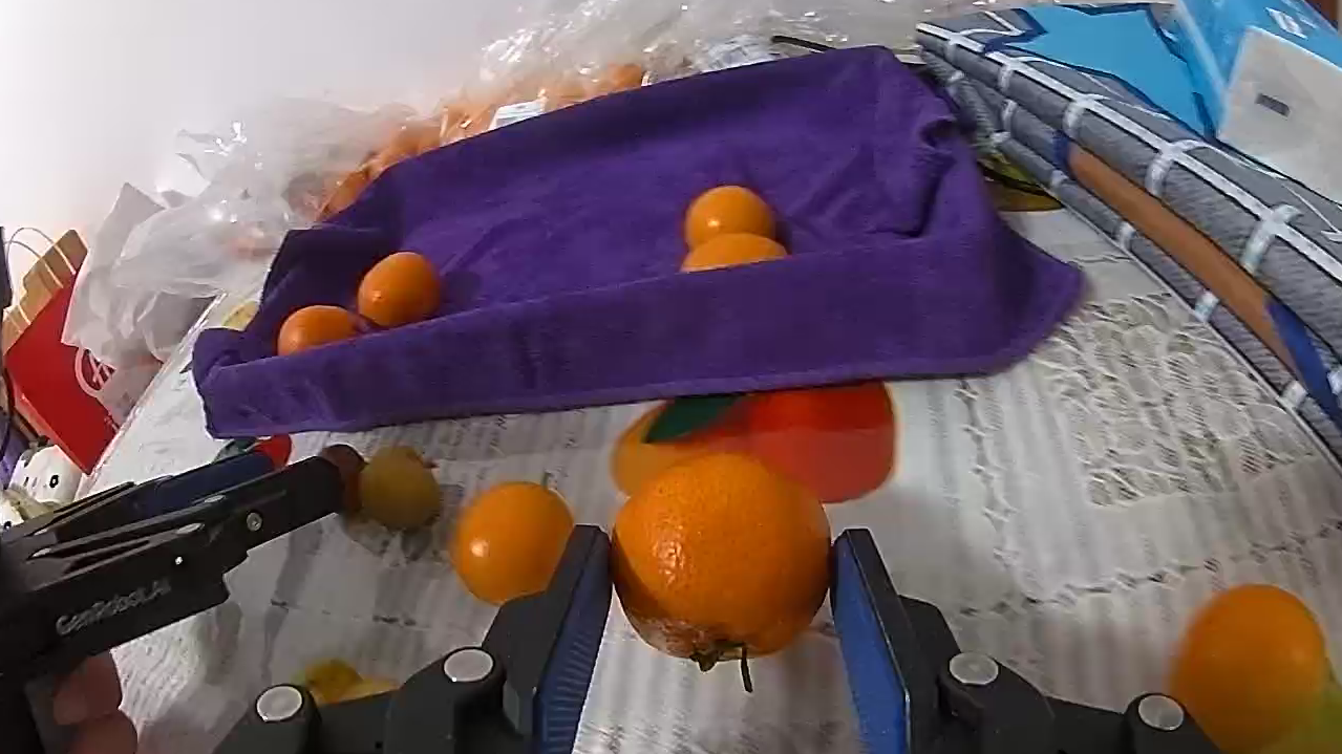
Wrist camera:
Q1. Please identify which of the orange at column 722, row 550 and the purple towel is nearest the camera.
A1. The orange

Q2. Judging by the image, how wide do you think the orange at column 722, row 550 is, in centimeters?
A2. 3.8 centimeters

